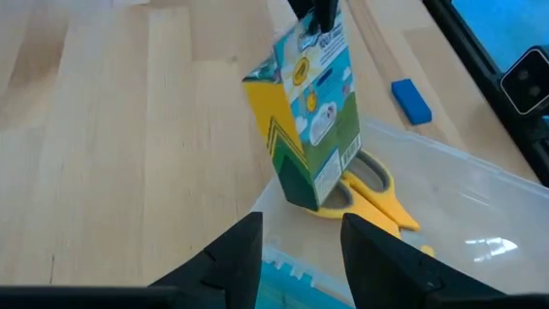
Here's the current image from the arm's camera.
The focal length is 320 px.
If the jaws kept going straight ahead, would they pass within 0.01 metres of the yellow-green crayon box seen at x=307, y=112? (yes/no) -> No.
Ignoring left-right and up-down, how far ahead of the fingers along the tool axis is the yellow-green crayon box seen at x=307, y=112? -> About 0.081 metres.
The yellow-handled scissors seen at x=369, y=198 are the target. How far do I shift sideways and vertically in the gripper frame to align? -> 0.063 metres to the right; 0.046 metres down.
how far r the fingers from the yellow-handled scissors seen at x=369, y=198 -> About 0.148 metres.
